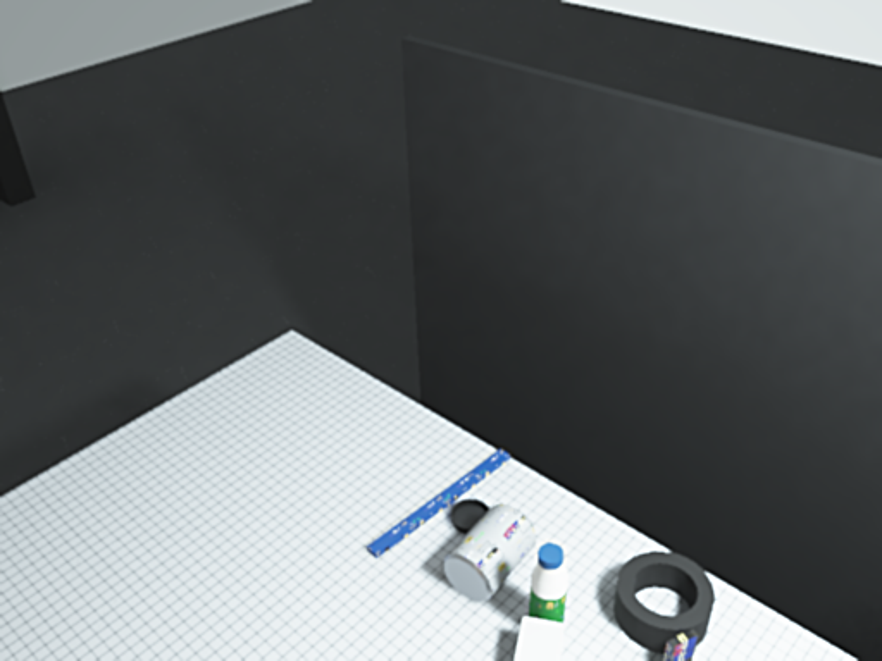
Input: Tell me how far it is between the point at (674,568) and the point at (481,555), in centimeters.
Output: 24.0
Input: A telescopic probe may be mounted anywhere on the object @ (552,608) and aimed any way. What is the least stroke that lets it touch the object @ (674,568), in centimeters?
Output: 6.5
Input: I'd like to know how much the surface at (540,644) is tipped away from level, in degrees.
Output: 0
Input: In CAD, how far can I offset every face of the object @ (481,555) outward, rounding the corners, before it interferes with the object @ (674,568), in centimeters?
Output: 11.3
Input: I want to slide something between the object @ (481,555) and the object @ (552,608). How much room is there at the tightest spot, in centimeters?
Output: 4.5
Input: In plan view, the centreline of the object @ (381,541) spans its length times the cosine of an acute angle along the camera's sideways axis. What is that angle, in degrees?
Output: 44
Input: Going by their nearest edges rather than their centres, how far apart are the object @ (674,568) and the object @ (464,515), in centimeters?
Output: 19.3
